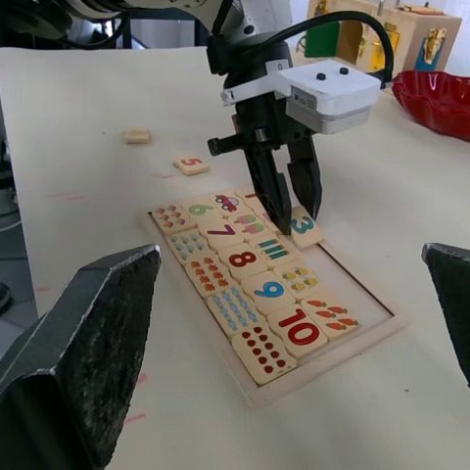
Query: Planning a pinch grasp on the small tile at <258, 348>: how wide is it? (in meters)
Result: 0.028 metres
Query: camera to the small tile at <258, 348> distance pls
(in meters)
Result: 0.234 metres
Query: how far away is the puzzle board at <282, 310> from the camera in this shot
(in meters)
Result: 0.258 metres
